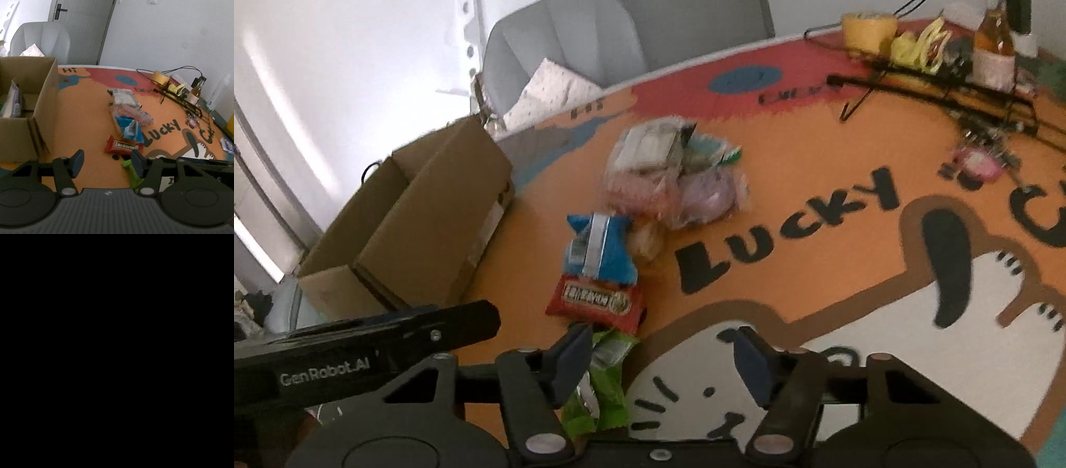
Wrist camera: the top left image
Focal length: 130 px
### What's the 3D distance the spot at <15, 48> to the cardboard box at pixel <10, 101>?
Measured point to point, the spot at <15, 48> and the cardboard box at pixel <10, 101> are 84cm apart.

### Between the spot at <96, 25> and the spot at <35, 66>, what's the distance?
The real-world distance between the spot at <96, 25> and the spot at <35, 66> is approximately 183cm.

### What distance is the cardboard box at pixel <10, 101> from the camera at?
The depth at the cardboard box at pixel <10, 101> is 18cm.

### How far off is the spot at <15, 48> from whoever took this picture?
From the lens, the spot at <15, 48> is about 65cm away.

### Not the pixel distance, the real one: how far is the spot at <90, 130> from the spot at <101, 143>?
As the crow flies, the spot at <90, 130> to the spot at <101, 143> is 4cm.

